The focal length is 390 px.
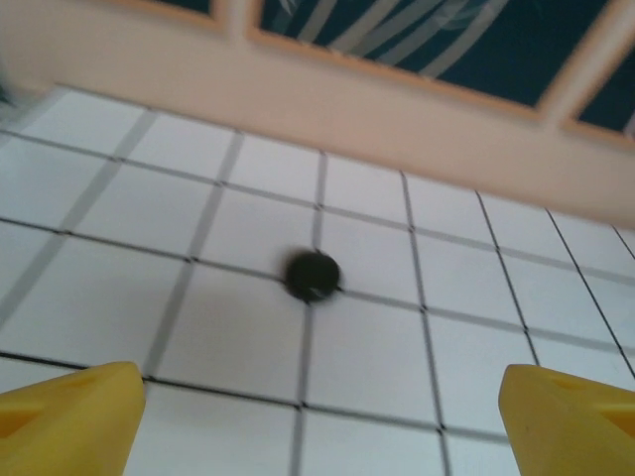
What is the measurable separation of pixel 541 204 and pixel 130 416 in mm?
545

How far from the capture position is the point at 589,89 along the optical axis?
40.3 cm

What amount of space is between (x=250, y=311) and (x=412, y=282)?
151 millimetres

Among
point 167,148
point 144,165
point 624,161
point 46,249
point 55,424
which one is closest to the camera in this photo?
point 55,424

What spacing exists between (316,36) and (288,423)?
344mm

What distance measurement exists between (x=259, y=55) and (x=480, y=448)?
395 millimetres

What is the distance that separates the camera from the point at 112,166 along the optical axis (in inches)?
14.32

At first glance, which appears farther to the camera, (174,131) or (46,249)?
(174,131)

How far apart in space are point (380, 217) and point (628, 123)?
0.971 ft

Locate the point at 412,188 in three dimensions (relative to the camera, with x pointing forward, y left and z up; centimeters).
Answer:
(45.9, -11.3, 6.0)

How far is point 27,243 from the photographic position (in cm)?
28.7

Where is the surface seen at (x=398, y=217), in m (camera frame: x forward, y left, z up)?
(0.416, -0.088, 0.024)

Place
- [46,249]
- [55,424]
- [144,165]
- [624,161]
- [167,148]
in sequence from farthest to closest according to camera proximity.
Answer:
[624,161] > [167,148] > [144,165] > [46,249] > [55,424]

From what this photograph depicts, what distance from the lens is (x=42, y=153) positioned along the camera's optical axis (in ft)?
1.16

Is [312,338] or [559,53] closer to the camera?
[312,338]

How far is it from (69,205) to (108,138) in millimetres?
100

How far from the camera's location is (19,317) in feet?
0.82

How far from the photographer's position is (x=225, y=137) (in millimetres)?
438

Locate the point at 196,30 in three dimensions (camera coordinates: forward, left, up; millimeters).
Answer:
(382, 117, 206)

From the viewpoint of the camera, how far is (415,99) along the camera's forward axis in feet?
1.38

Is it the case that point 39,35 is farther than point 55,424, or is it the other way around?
point 39,35

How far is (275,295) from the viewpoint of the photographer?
311 mm

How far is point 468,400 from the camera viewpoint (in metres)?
0.29
